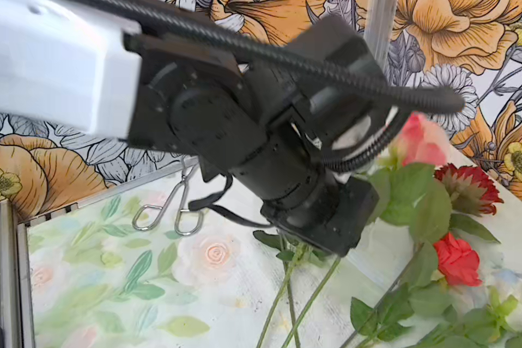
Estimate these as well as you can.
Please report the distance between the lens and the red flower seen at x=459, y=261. 0.46m.
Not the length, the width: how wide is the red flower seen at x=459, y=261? 0.05m.
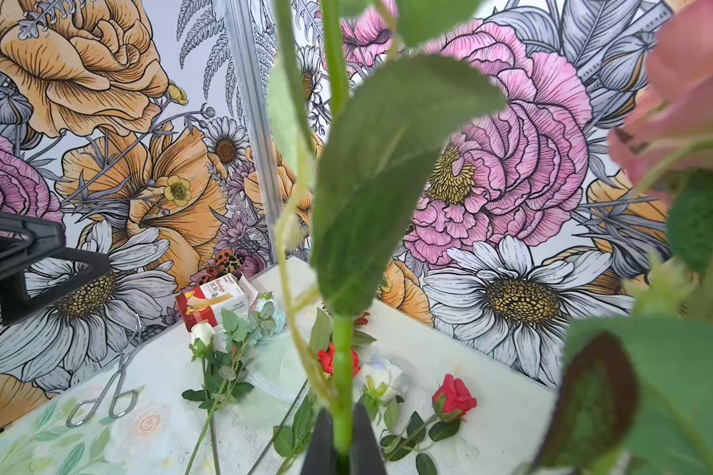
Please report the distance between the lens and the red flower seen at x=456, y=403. 0.45m.
